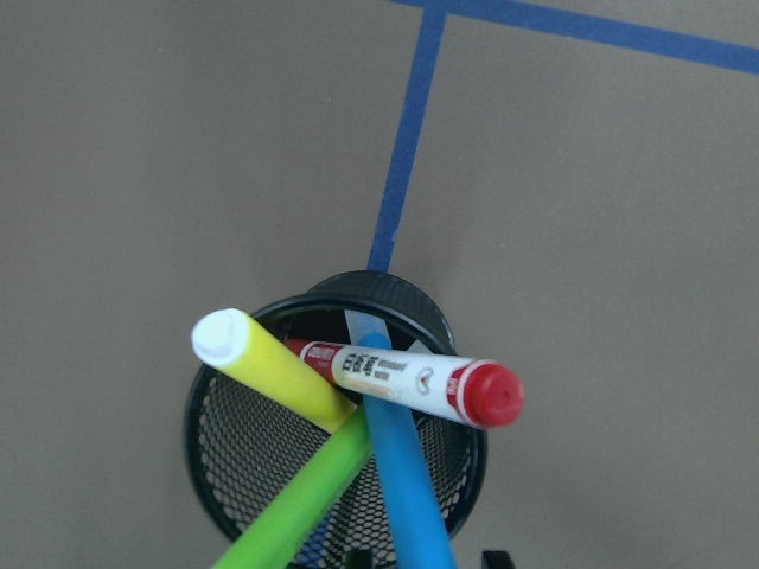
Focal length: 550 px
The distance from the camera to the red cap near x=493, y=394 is 12 centimeters.
